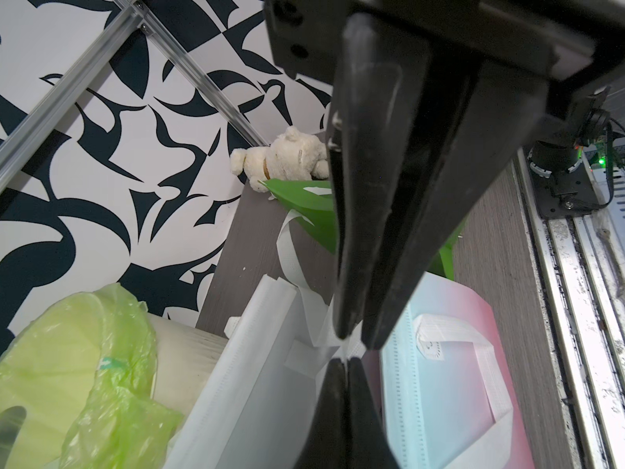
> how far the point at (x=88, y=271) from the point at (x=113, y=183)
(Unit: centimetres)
17.5 cm.
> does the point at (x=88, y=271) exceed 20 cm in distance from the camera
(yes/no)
Yes.
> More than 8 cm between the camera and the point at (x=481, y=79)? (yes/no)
No.
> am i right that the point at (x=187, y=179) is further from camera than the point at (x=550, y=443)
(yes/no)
Yes.
